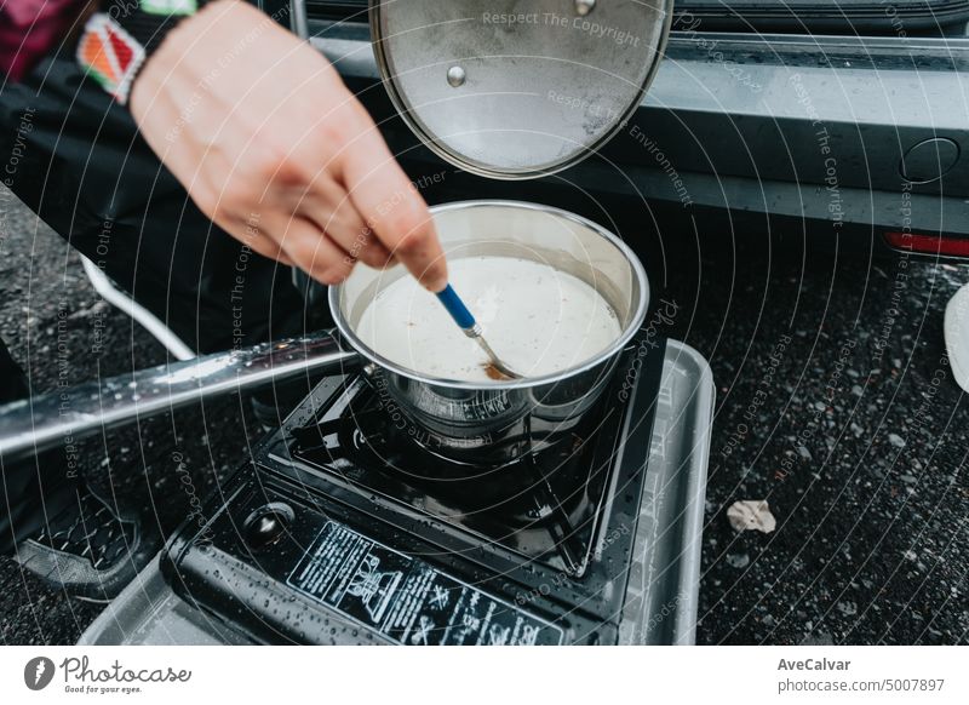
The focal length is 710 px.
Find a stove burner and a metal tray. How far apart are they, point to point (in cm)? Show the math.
Stove burner: pixel (465, 489), depth ≈ 40.7 cm
Metal tray: pixel (649, 568), depth ≈ 41.7 cm
Difference across the image ≈ 11.8 cm
Depth difference = 41.7 - 40.7 = 1.0 cm
Total distance = √(difference across the image² + depth difference²) = √(11.8² + 1.0²) = 11.8 cm
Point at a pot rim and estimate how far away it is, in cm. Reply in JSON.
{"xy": [523, 380], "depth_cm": 33.8}
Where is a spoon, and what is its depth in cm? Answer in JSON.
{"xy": [474, 333], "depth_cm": 43.0}
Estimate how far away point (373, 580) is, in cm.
37.3
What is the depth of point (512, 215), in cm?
47.1
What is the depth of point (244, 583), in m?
0.377
